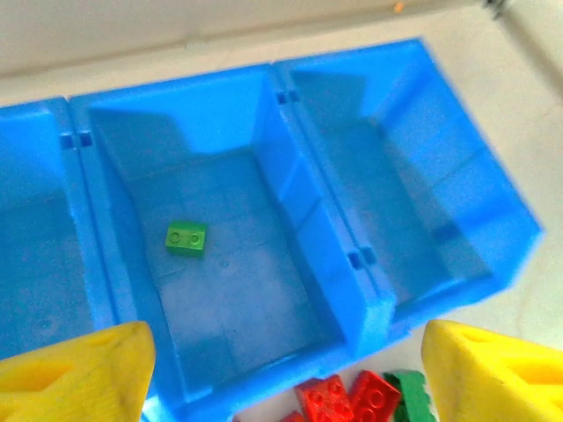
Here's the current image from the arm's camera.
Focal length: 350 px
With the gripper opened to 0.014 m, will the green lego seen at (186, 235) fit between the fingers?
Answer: No
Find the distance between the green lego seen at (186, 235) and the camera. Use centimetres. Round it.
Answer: The green lego seen at (186, 235) sits about 30 cm away.
